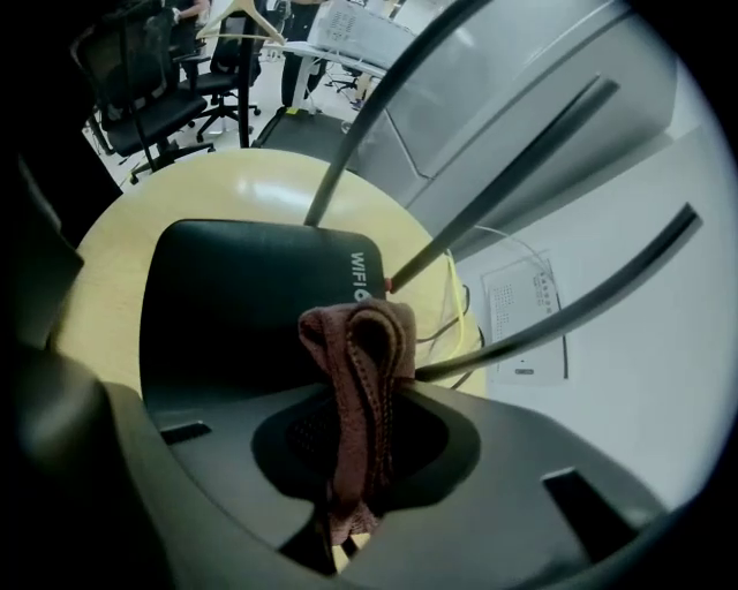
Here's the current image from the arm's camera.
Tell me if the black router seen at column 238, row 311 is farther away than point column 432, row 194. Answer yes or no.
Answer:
No
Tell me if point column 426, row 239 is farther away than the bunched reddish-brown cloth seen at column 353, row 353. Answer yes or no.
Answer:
Yes
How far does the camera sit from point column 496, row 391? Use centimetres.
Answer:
Approximately 36.8 centimetres
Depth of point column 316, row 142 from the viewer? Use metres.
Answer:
Approximately 0.515 metres
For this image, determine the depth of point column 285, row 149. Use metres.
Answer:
Approximately 0.451 metres
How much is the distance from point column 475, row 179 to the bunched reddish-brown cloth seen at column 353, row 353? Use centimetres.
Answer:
Approximately 51.9 centimetres
